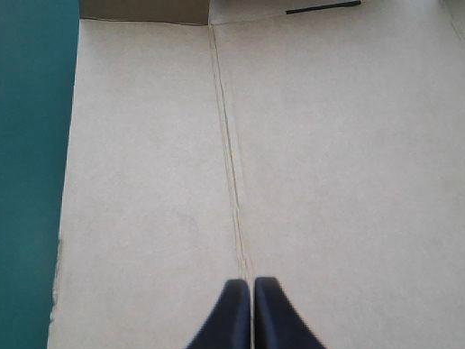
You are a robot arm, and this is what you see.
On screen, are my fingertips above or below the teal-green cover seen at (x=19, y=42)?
In the image, the fingertips are below the teal-green cover seen at (x=19, y=42).
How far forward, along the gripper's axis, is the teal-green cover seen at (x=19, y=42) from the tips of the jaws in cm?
Estimated 26.7 cm.
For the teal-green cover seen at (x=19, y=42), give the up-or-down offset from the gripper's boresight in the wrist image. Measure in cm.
You need 5.8 cm up.
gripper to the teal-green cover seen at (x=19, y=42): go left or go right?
I'd say left.
